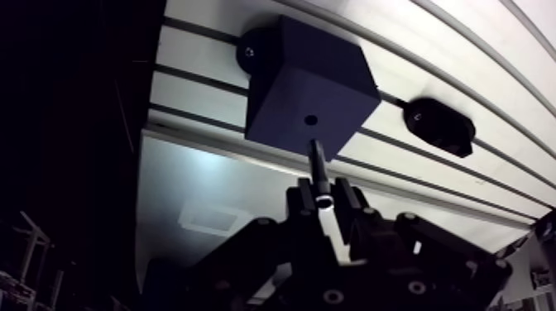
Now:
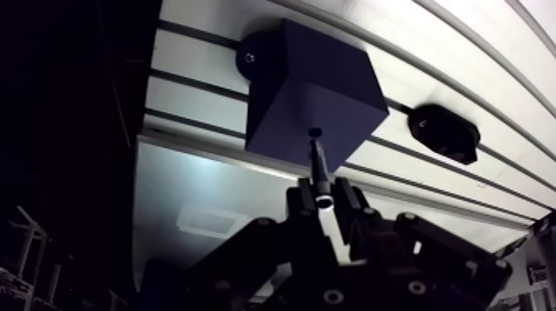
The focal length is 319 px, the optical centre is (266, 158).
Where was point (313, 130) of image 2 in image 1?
[308, 117]
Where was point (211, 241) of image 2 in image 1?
[212, 238]
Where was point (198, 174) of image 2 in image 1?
[200, 168]
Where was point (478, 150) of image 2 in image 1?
[474, 144]
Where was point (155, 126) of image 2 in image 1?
[159, 121]
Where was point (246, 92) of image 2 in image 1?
[246, 86]
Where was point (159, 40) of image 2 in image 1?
[164, 36]
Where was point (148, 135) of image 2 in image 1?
[153, 130]
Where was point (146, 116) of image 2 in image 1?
[150, 111]
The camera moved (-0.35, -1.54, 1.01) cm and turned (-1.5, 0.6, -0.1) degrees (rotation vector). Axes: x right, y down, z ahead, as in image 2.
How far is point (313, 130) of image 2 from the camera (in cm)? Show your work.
Same point in image 1: (308, 117)
Lens distortion: small
With the camera's turn undone = (308, 117) rotated by (1.5, -0.6, 0.1) degrees = (305, 109)
Parallax in y = 109 - 130 = -21 px
Pixels from centre = 109 - 158 = -49 px
Depth = (focal length * move down - pixels from centre * move ahead) / parallax = (319 * (-1.54) - (-49) * 1.01) / (-21) = (-491.26 - (-49.49)) / (-21) = -441.77 / (-21) = 21.0 cm
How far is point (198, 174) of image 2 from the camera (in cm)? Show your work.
Same point in image 1: (200, 168)
Lens distortion: small
With the camera's turn undone = (200, 168) rotated by (1.5, -0.6, 0.1) degrees = (197, 160)
Parallax in y = 160 - 174 = -14 px
Pixels from centre = 160 - 158 = 2 px
Depth = (focal length * move down - pixels from centre * move ahead) / parallax = (319 * (-1.54) - 2 * 1.01) / (-14) = (-491.26 - 2.02) / (-14) = -493.28 / (-14) = 35.2 cm
